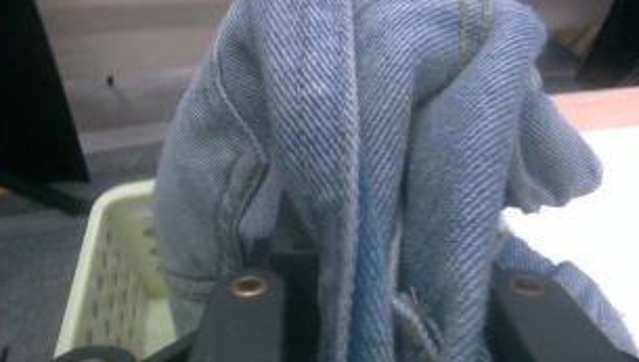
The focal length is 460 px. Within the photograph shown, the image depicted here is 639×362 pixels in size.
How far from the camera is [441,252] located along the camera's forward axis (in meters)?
0.075

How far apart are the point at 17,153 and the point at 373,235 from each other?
1.279 m

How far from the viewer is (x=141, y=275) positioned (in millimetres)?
278

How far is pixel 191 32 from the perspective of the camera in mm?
1370

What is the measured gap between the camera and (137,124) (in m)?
1.582

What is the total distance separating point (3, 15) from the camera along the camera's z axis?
905 millimetres

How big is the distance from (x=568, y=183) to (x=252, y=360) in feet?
0.234

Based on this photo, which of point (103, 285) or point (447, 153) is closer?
point (447, 153)

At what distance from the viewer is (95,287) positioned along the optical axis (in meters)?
0.213

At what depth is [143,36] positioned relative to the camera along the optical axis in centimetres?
135.1

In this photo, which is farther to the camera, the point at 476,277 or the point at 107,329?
the point at 107,329

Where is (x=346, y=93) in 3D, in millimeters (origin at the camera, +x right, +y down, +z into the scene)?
(5, -15, 77)

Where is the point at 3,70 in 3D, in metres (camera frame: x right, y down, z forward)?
(-0.681, -0.239, 0.973)

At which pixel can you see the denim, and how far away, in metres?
[367, 145], 0.080 metres

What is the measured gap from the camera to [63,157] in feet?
3.758

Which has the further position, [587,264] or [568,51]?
[568,51]

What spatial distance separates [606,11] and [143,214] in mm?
1908

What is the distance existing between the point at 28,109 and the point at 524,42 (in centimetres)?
120.1
